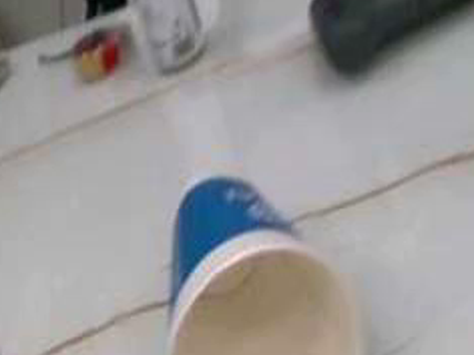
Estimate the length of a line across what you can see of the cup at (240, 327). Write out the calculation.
True size ≈ 8.7 cm
Endpoints: (169, 327), (360, 327)
Size in pixels = 360 - 169 = 191 px
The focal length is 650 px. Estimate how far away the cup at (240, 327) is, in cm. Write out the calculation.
Depth = focal length · true size / size in pixels = 650 · 8.7 / 191 = 29.6 cm
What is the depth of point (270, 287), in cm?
30.2
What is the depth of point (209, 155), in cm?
52.9
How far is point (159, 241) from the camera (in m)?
0.474
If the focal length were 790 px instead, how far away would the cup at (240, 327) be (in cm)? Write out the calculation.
Depth = focal length · true size / size in pixels = 790 · 8.7 / 191 = 36.0 cm
